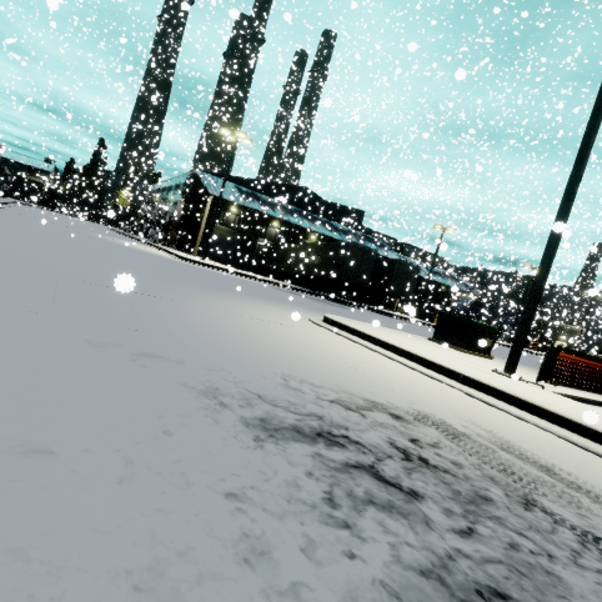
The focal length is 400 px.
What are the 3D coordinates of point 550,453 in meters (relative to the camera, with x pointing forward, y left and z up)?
(4.82, -2.80, -1.73)

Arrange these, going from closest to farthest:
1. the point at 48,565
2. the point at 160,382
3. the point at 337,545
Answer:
the point at 48,565
the point at 337,545
the point at 160,382

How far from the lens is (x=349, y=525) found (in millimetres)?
2066

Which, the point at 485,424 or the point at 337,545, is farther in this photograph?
the point at 485,424

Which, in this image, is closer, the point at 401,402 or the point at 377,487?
the point at 377,487

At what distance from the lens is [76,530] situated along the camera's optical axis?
1.43 meters

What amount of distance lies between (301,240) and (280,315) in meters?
35.1

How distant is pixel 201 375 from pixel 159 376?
457 mm

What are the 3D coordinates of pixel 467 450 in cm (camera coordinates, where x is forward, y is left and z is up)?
(397, -157, -142)

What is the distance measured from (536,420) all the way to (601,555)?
12.8 feet

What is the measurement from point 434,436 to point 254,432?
2091 mm

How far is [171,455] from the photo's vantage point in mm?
2144

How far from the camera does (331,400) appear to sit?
164 inches

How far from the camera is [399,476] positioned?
2841 mm

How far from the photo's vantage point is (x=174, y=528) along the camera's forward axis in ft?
5.29

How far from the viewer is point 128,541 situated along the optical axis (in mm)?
1463

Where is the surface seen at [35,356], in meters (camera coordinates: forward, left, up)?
(2.89, 2.03, -0.43)

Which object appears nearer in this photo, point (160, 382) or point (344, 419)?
point (160, 382)

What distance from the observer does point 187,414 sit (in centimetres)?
273

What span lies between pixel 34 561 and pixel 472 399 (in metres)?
6.79

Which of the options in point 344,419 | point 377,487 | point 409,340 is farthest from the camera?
point 409,340

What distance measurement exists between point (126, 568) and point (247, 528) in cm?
57

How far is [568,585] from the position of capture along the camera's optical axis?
7.27 feet
